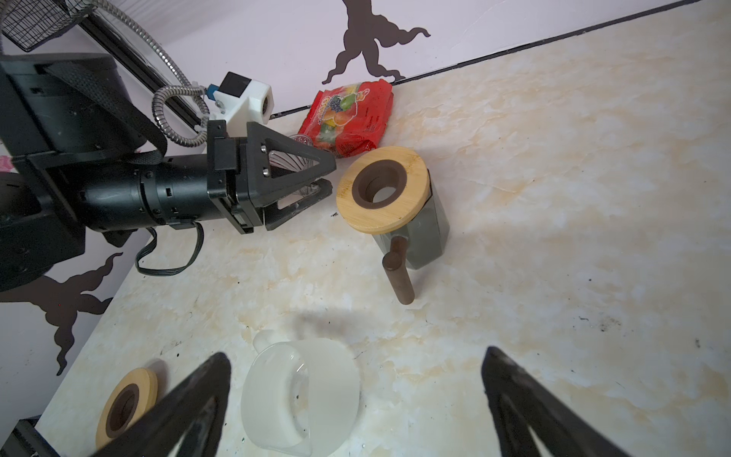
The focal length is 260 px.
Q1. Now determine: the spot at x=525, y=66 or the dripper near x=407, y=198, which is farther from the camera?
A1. the spot at x=525, y=66

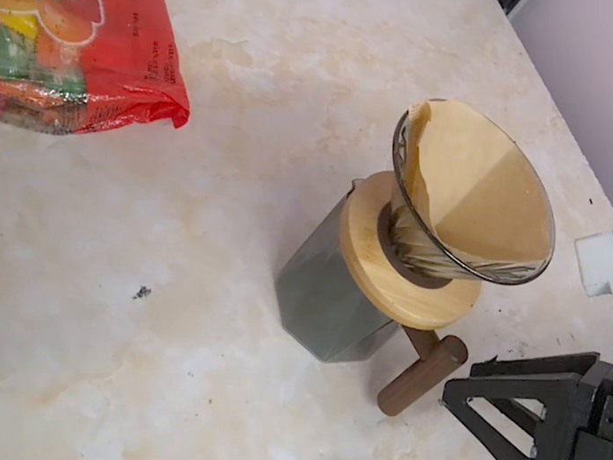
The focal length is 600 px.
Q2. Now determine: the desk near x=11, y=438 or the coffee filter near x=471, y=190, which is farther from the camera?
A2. the coffee filter

